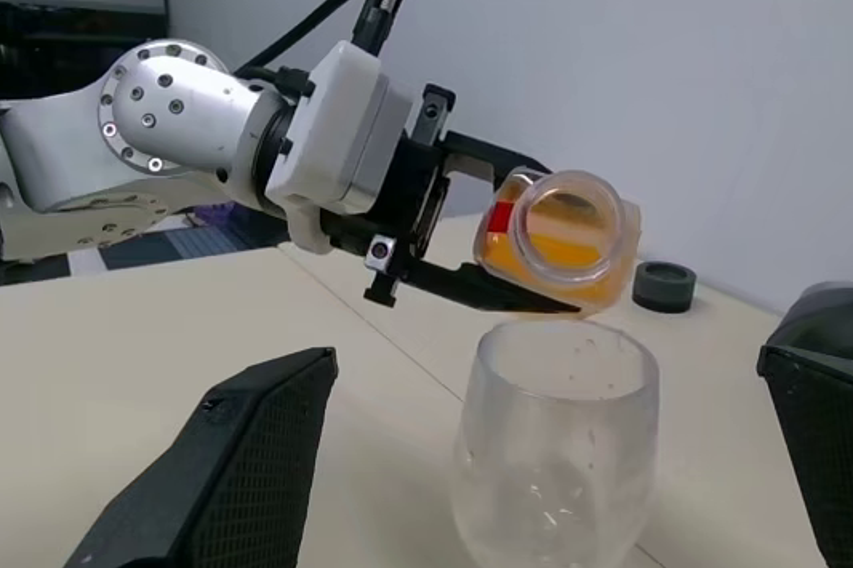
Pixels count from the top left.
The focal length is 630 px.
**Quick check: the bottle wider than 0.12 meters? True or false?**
False.

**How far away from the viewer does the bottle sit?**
0.210 meters.

